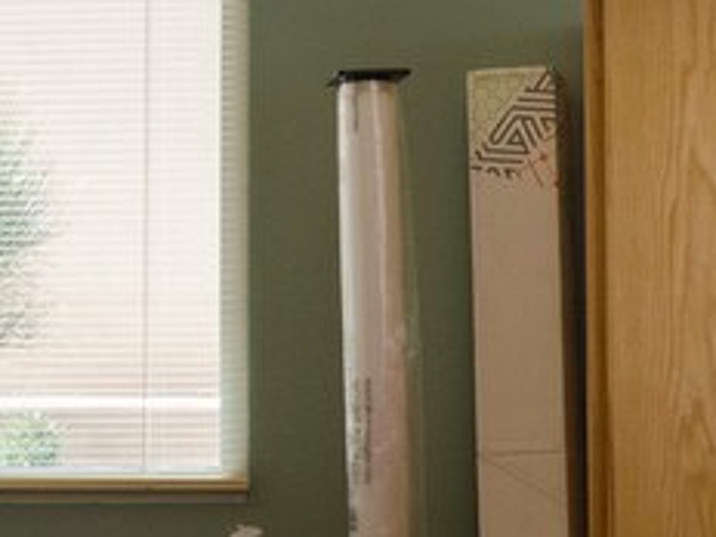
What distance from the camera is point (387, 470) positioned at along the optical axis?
11.1ft

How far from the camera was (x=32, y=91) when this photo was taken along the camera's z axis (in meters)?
3.93

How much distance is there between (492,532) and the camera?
3374 millimetres

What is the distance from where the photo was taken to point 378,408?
11.1 feet

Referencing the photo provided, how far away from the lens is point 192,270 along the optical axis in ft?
12.6

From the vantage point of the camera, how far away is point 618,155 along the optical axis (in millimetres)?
3084

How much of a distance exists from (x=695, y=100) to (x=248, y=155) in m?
1.11

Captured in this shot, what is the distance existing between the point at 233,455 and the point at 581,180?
932 mm

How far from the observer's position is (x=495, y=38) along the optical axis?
3.73m

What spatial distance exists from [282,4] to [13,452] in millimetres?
1104

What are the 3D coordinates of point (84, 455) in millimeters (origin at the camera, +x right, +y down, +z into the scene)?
(-575, 396, 3848)

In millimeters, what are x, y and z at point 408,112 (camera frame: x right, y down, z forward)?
(107, -324, 3762)

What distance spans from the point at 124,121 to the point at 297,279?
0.51 m

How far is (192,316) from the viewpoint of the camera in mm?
3846

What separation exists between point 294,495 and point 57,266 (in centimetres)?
71

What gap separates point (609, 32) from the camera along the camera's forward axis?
10.2 feet

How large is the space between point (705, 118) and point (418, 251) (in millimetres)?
847

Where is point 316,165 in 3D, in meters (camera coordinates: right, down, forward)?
(-0.09, -0.22, 3.81)
